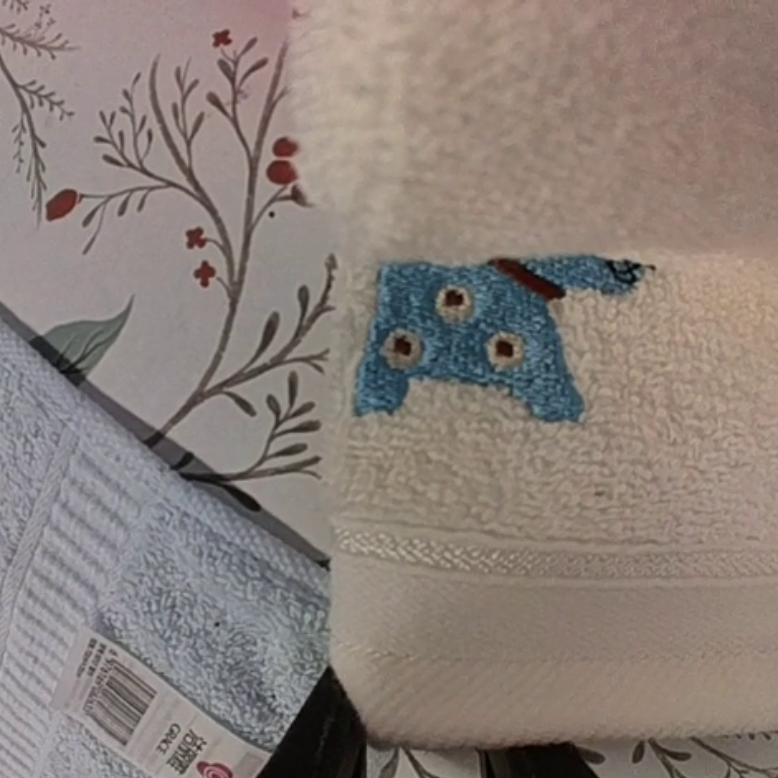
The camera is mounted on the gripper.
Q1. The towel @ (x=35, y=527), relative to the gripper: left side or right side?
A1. left

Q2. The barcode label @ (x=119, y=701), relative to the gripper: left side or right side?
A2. left

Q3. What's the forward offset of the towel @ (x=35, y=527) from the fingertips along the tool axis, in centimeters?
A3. Around 1.1 cm to go.

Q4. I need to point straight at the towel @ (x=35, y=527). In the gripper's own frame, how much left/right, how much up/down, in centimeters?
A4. It's 7.7 cm to the left and 2.3 cm up.

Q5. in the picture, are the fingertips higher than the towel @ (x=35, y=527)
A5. No.

